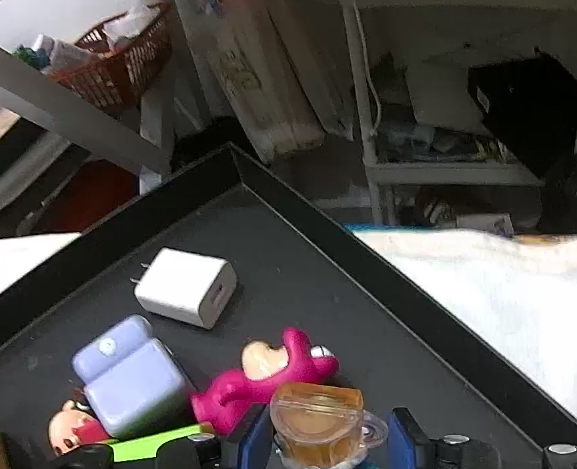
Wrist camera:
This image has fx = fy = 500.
Can you estimate how far the point at (x=334, y=271) is from the point at (x=242, y=43), in meters? Leave out the unit.
Answer:
0.40
what depth is the point at (x=116, y=237) at
(Unit: meters) Leave out the unit.
Answer:
0.32
distance camera the tray floor at (x=382, y=323)
(Unit: meters) Leave out the unit.
Answer:
0.24
Work out how far the white charger is from the camera's viewpoint. (Unit: meters) Leave out the unit.
Answer:
0.26
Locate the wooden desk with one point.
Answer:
Wooden desk not found.
Give a pixel on a small doll, and its distance along the optical axis in meters.
Answer:
(x=70, y=432), 0.20 meters
